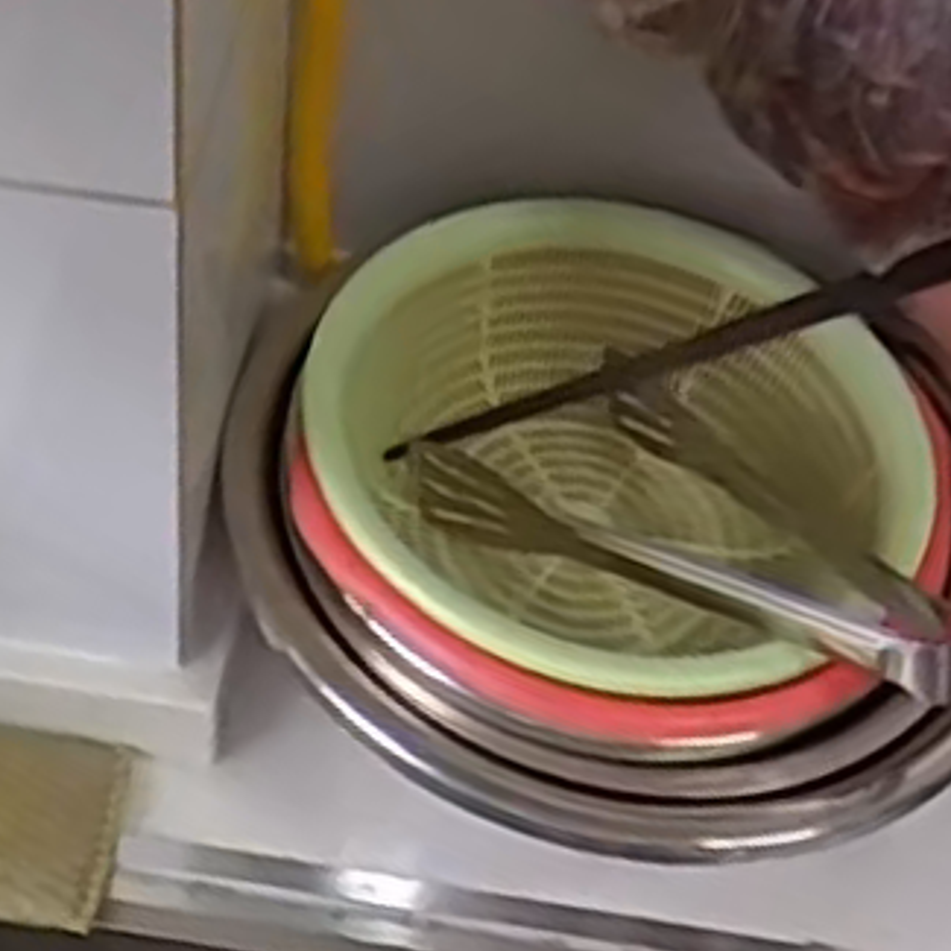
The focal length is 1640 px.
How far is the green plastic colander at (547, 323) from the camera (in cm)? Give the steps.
Edges: (306, 448), (933, 448)
Actual size ≈ 25.1 cm
Size in the image = 933 - 306 = 627 px
Distance from the camera = focal length * actual size / size in the image = 1640 * 25.1 / 627 = 65.7 cm
